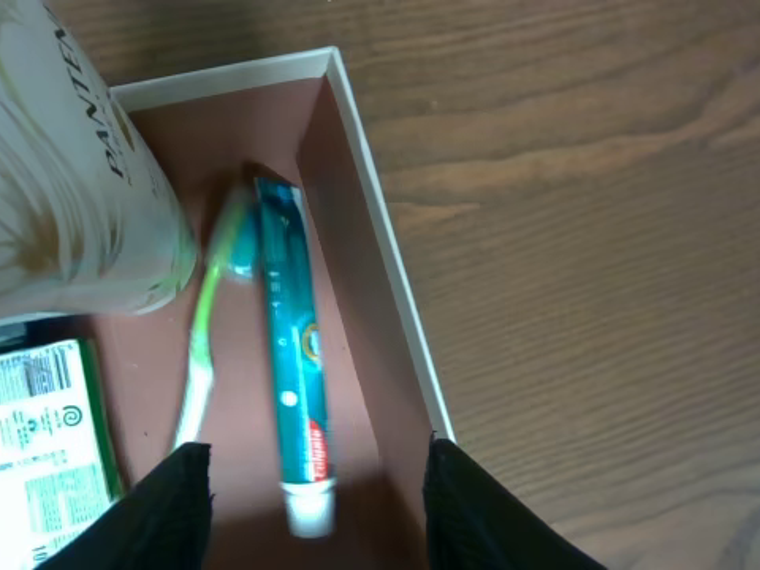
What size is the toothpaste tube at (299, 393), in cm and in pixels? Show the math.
True size: about 14.8 cm
Opposite edges: (280, 182), (313, 537)
Size in pixels = sqrt((313 - 280)^2 + (537 - 182)^2) = 357 px
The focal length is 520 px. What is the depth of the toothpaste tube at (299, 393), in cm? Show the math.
Depth = focal length * true size / size in pixels = 520 * 14.8 / 357 = 21.6 cm
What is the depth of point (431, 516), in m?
0.073
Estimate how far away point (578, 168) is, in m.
0.258
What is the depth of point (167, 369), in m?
0.219
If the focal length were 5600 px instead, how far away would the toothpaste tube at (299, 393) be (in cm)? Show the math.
Depth = focal length * true size / size in pixels = 5600 * 14.8 / 357 = 232.2 cm
